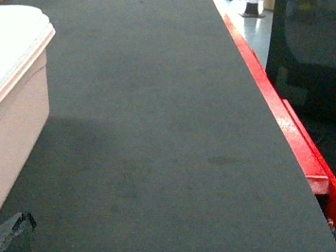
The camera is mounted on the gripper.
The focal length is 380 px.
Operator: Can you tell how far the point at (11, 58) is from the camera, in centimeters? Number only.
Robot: 37.7
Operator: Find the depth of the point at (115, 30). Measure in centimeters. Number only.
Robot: 102.4
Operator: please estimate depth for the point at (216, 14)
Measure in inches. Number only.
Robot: 46.4
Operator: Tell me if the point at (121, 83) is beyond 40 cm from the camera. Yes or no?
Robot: yes
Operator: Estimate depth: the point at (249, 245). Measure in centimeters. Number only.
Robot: 38.5
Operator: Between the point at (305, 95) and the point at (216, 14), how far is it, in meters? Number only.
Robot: 0.473
